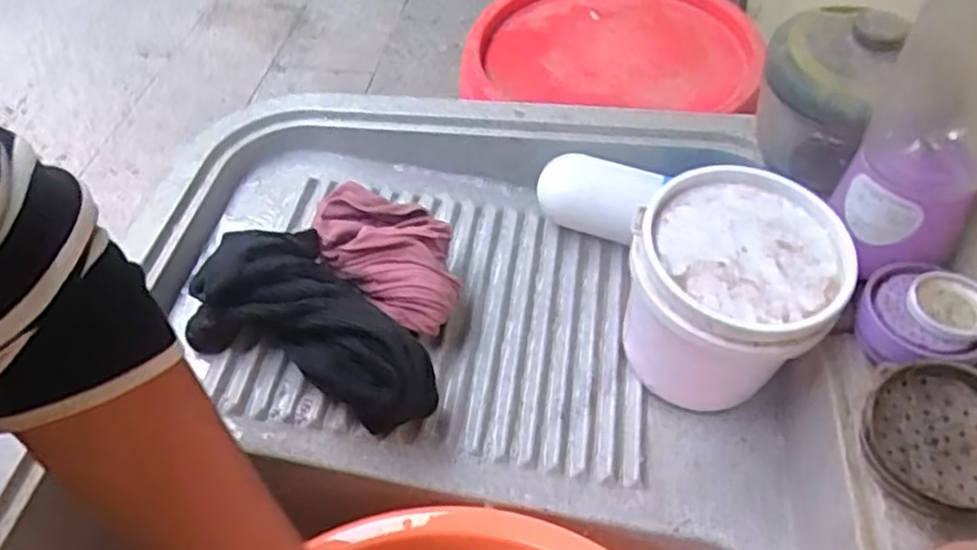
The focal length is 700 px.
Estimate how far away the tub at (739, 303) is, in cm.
46.1
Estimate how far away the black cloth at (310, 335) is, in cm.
46.4
